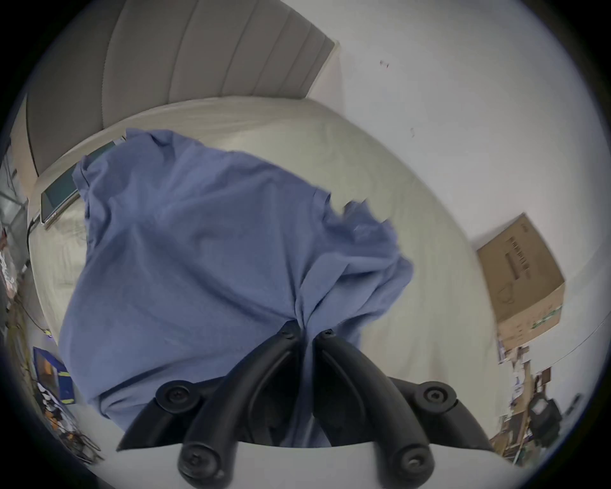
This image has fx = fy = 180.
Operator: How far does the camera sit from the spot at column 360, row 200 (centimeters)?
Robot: Looks like 32.0 centimeters.
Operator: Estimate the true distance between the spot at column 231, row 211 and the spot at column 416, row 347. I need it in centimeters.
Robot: I'd say 29.2 centimeters.
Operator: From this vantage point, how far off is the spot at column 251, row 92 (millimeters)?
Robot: Looks like 435 millimeters.
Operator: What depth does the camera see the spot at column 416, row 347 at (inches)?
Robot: About 7.8 inches.
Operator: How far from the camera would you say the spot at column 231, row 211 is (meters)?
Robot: Roughly 0.163 meters.
